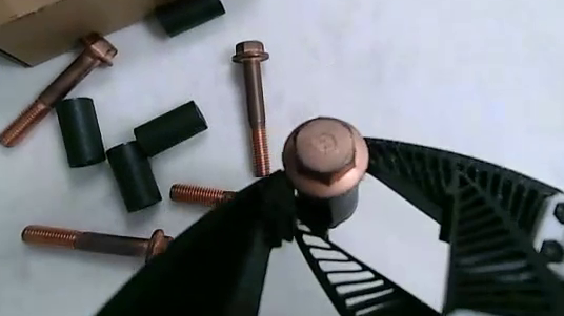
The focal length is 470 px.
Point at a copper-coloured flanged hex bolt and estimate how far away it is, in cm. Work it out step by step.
Pixel: (99, 53)
Edges: (16, 144), (105, 41)
Size in pixels = √((105 - 16)² + (144 - 41)²) = 136 px
Actual size ≈ 7.2 cm
Distance = focal length · actual size / size in pixels = 470 · 7.2 / 136 = 24.9 cm
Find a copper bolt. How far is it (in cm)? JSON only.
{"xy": [36, 234], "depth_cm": 23.8}
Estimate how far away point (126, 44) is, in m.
0.268
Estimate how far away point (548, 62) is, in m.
0.287
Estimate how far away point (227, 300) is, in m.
0.086
